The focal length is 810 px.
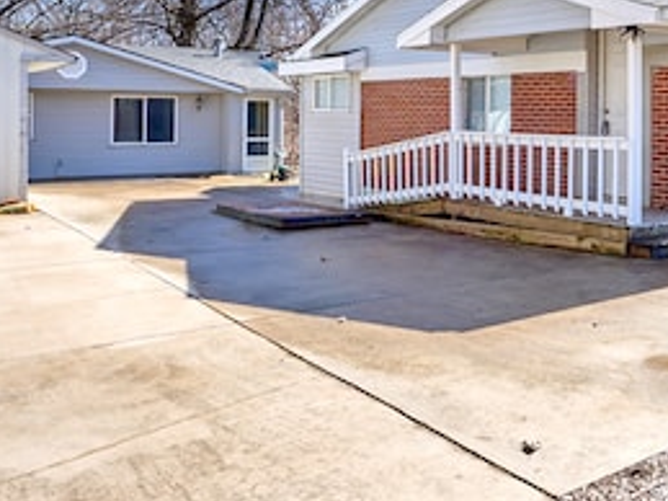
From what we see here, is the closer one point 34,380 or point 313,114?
point 34,380

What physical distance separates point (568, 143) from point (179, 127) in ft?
50.8

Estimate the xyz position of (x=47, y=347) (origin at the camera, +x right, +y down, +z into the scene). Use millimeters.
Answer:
(-1813, 616, 6056)

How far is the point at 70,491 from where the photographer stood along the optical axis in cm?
369

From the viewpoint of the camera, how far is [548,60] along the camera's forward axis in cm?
1136

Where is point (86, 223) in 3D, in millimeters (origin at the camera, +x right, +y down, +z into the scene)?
(-3565, -459, 13476)

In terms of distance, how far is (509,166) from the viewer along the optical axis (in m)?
11.0

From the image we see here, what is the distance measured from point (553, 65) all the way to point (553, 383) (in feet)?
25.7

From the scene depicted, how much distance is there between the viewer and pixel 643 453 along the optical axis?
347cm

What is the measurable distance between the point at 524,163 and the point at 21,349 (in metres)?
7.51

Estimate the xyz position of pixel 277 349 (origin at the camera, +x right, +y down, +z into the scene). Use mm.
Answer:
(-324, 635, 5596)

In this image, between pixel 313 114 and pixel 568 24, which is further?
pixel 313 114

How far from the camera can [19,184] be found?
1534 cm

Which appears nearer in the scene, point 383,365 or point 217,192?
point 383,365

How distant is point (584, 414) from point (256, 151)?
20.8 metres

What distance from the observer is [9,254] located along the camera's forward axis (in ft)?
34.2

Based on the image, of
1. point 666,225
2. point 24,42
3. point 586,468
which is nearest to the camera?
point 586,468

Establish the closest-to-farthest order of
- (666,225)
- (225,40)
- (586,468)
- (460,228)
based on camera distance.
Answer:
(586,468) → (666,225) → (460,228) → (225,40)

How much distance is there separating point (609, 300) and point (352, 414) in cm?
313

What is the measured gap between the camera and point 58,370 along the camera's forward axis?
215 inches

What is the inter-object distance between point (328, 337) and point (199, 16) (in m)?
27.5

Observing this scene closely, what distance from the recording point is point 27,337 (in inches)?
251

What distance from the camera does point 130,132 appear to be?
2256 cm
